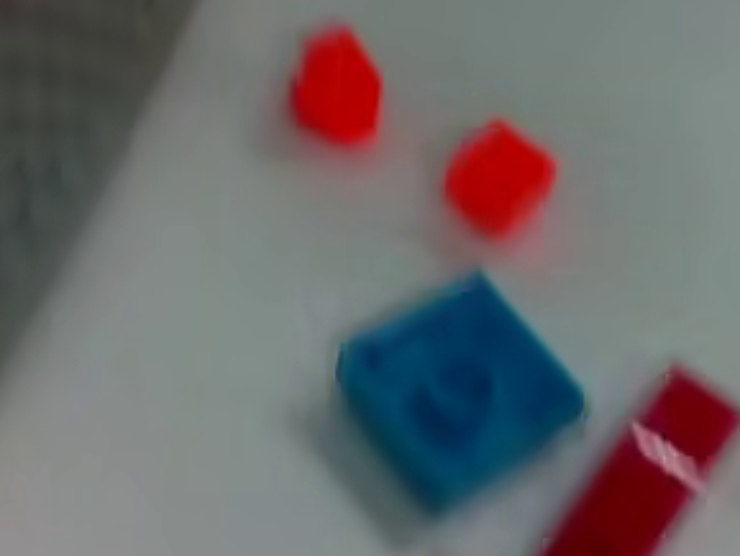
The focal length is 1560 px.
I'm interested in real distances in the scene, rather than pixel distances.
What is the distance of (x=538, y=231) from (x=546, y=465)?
53 millimetres

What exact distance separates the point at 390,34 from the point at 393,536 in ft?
0.389

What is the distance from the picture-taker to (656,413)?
26.0 centimetres

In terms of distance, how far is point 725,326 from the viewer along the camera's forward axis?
0.292 m

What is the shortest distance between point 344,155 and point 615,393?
0.235ft

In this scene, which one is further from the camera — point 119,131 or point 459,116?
point 459,116

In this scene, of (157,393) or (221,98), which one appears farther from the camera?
(221,98)

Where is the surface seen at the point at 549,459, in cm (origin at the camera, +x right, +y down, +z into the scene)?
(3.1, 3.1, 26.8)

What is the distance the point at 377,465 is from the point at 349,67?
8.2cm

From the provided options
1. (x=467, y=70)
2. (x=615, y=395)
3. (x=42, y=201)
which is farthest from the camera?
(x=467, y=70)

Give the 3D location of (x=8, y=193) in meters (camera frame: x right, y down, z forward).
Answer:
(-0.051, -0.012, 0.224)

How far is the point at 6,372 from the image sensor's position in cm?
26.4

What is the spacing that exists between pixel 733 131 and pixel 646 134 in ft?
0.064

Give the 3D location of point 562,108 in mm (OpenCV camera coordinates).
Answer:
(40, -35, 321)

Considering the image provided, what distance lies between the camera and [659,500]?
0.250 m

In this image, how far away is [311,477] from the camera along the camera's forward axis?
260mm

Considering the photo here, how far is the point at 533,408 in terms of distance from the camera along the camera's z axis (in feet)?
0.866

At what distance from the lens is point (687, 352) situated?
287mm

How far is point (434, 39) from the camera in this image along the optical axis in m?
0.328

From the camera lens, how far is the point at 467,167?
0.957ft

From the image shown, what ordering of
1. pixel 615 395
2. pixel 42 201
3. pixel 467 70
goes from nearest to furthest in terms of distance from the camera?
pixel 42 201 → pixel 615 395 → pixel 467 70

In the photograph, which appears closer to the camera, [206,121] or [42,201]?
[42,201]

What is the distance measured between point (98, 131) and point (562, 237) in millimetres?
93
